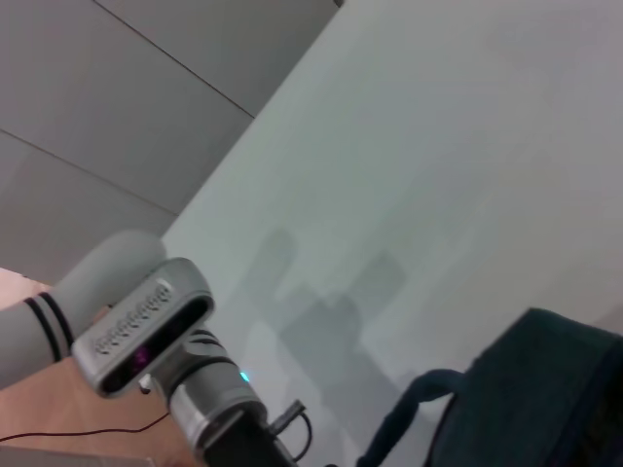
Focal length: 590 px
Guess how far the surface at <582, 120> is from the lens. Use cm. 49.7 cm
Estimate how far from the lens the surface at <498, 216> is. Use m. 0.513 m
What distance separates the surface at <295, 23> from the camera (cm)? 139.5 cm
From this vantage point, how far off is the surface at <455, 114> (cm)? 58.6 cm
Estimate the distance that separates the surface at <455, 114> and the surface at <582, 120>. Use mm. 125 mm
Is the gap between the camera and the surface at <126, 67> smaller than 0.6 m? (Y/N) N
